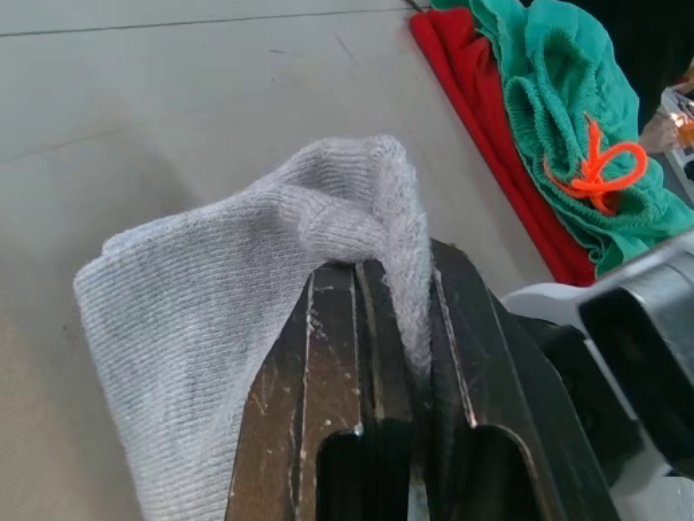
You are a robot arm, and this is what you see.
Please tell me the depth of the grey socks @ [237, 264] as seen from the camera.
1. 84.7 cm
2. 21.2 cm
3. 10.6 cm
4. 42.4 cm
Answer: 3. 10.6 cm
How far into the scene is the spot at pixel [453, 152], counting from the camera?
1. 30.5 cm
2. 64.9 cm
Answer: 1. 30.5 cm
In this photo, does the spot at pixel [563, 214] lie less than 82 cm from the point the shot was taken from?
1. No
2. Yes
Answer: 2. Yes
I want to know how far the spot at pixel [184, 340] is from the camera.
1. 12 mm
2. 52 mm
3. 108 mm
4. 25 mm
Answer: 3. 108 mm
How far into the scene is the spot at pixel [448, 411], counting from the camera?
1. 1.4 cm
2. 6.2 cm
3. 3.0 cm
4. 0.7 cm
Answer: 2. 6.2 cm
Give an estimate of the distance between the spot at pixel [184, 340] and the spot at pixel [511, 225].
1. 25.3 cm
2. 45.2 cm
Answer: 1. 25.3 cm
